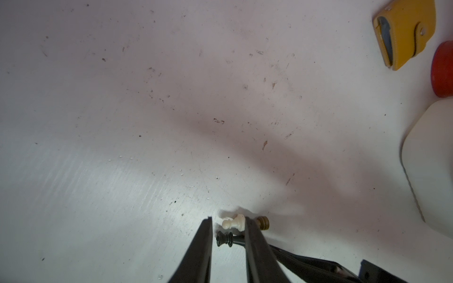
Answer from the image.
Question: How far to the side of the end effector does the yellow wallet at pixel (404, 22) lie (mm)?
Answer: My estimate is 239 mm to the right.

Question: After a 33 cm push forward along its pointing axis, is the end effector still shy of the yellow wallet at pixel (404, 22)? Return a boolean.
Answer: False

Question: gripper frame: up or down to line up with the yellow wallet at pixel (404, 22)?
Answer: Shift up.

